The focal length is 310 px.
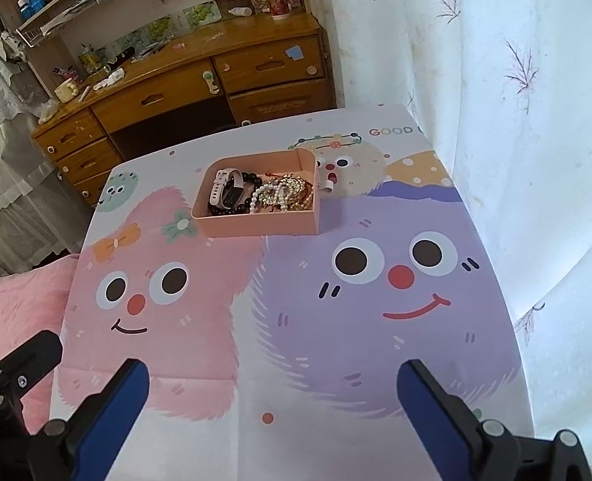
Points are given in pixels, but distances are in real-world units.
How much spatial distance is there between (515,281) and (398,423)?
21.0 centimetres

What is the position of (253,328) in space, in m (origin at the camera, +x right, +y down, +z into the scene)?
(-0.050, 0.104, 0.358)

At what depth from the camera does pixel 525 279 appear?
0.905 ft

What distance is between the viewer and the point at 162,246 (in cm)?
46.0

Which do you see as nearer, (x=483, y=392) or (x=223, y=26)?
(x=483, y=392)

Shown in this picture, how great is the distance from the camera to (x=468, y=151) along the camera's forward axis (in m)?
0.348

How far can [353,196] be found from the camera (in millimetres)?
452

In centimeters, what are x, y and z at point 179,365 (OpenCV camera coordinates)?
(-14.3, 15.3, 34.3)

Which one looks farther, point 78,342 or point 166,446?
point 78,342

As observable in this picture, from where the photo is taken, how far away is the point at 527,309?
273mm

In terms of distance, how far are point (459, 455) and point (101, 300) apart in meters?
0.508

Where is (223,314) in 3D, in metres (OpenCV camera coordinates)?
(-0.091, 0.092, 0.376)

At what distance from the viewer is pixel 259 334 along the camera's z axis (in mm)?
352

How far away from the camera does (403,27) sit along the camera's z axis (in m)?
0.410

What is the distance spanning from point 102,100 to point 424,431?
3.993 feet

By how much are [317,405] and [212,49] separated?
0.991m

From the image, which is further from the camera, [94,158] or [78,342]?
[94,158]

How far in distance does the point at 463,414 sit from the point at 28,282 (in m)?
1.014

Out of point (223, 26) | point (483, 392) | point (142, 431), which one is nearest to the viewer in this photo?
point (483, 392)

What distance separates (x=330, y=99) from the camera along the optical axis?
3.289ft

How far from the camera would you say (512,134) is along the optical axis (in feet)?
0.794

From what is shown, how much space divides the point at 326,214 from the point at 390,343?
0.202 m

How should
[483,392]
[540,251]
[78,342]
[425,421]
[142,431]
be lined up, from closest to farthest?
[425,421] < [540,251] < [483,392] < [142,431] < [78,342]
